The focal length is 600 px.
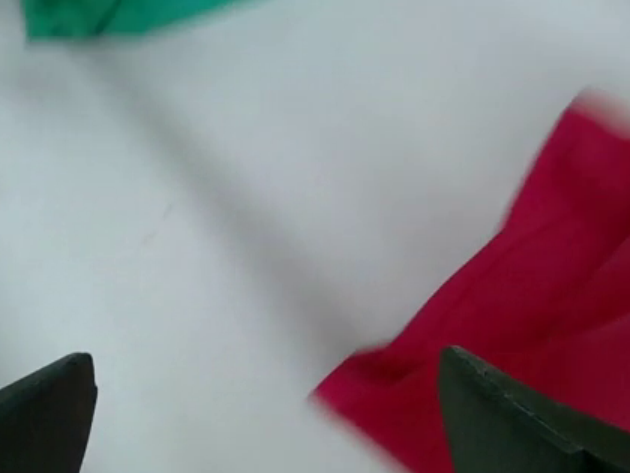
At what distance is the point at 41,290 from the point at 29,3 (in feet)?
0.889

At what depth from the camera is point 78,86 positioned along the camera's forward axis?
1.696 ft

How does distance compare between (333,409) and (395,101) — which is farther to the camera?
(395,101)

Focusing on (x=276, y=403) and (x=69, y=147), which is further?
(x=69, y=147)

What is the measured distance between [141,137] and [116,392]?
213mm

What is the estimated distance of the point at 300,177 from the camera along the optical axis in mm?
486

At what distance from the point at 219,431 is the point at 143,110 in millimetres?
278

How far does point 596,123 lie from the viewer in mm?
507

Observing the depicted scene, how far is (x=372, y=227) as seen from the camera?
1.537 feet

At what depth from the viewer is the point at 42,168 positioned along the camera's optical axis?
0.481 meters

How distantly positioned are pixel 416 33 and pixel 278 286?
0.270 metres

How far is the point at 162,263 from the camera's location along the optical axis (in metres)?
0.450

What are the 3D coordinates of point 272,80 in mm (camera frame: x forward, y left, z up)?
(525, 38, 134)

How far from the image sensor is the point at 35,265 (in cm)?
44.6

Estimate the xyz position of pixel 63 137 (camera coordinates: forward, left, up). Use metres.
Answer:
(0.494, 0.211, 0.083)

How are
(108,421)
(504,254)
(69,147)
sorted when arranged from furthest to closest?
(69,147)
(504,254)
(108,421)

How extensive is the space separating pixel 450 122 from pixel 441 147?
0.027 metres

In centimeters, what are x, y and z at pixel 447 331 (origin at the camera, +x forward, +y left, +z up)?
(42.9, -9.5, -6.9)

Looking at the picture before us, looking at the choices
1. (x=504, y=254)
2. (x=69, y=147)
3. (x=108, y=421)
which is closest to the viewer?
(x=108, y=421)

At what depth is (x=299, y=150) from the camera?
49.6 centimetres

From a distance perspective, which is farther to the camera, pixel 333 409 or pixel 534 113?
pixel 534 113

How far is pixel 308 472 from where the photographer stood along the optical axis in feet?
1.279

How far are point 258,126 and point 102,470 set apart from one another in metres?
0.294
